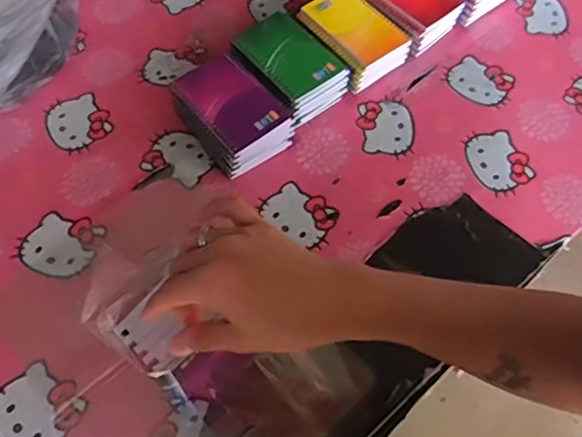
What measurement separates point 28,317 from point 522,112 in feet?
2.104

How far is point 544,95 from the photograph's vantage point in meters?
0.767

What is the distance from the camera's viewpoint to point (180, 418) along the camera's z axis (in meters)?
0.573

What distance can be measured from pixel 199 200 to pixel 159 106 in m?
0.154

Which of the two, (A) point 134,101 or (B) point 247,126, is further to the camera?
(A) point 134,101

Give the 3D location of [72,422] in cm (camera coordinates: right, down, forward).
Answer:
(-20.5, 19.0, 56.6)

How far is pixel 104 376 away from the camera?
1.923ft

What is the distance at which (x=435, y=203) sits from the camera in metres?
0.689

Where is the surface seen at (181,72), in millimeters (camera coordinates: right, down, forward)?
(-147, -198, 764)

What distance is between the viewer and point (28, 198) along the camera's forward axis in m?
0.674

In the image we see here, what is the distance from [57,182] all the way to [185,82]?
0.194 metres

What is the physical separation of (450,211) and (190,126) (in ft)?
1.089

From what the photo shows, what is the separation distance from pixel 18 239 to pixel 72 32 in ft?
1.029

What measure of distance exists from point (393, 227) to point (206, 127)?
244 mm

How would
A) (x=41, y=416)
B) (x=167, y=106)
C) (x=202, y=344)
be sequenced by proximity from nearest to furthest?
1. (x=202, y=344)
2. (x=41, y=416)
3. (x=167, y=106)

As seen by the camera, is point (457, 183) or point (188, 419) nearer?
point (188, 419)

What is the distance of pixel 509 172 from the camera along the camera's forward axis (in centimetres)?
71.0

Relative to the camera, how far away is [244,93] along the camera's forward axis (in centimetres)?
68.2

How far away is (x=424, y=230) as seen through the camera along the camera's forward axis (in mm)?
673

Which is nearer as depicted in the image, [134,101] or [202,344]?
[202,344]

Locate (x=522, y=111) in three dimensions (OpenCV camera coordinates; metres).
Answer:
(0.307, -0.142, 0.756)

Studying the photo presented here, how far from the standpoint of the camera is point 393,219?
67.2 cm

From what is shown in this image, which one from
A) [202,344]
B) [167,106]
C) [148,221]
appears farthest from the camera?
[167,106]
